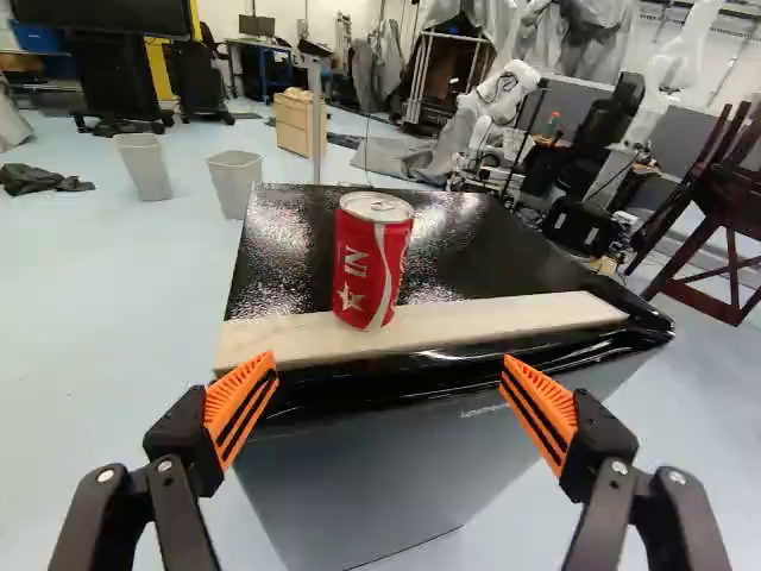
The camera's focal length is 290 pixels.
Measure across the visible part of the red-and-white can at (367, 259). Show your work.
True size ≈ 5.3 cm
Endpoints: (334, 259), (403, 261)
Apparent size = sqrt((403 - 334)^2 + (261 - 259)^2) = 69 px
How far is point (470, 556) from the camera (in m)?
0.762
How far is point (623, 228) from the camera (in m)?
1.321
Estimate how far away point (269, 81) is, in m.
5.548
